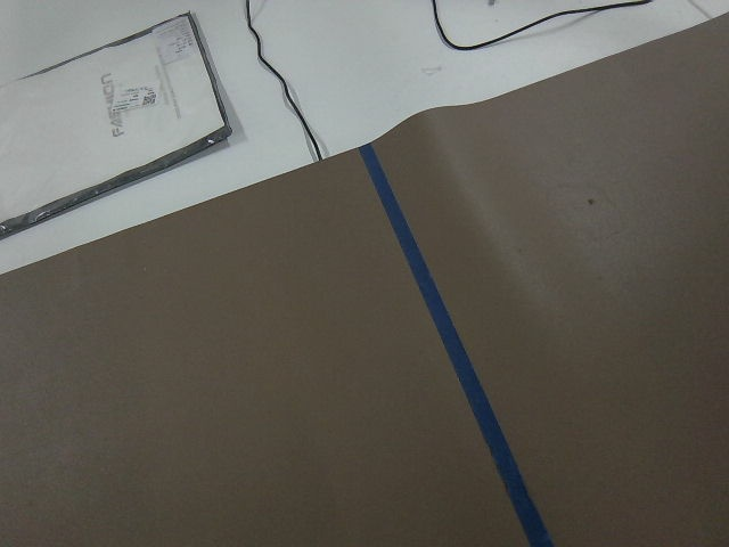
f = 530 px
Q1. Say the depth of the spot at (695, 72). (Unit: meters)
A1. Approx. 0.385 meters.

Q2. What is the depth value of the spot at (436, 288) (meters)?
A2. Approx. 0.332 meters.

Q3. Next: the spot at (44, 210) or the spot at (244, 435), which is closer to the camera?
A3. The spot at (244, 435).

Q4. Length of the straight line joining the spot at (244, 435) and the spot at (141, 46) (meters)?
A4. Approx. 0.596 meters.

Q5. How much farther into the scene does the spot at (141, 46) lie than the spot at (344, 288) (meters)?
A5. Approx. 0.350 meters.

